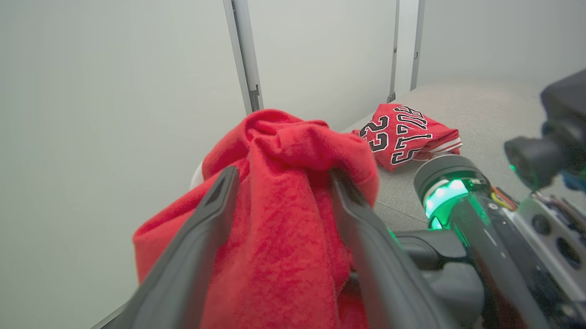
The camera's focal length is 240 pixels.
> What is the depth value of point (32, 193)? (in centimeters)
42.4 cm
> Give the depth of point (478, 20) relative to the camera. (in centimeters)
99.6 cm
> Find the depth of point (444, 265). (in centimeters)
9.9 cm
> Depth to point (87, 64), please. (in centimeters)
43.3 cm
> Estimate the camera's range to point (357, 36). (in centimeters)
102.5 cm
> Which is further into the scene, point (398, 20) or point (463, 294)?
point (398, 20)
